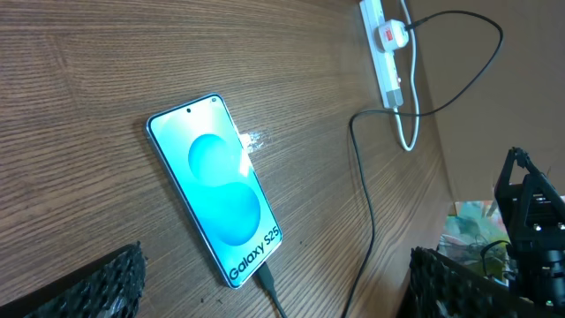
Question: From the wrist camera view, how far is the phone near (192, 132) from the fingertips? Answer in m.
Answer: 0.145 metres

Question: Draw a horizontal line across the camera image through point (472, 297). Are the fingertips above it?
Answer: yes

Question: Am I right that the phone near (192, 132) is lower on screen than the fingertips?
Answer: no

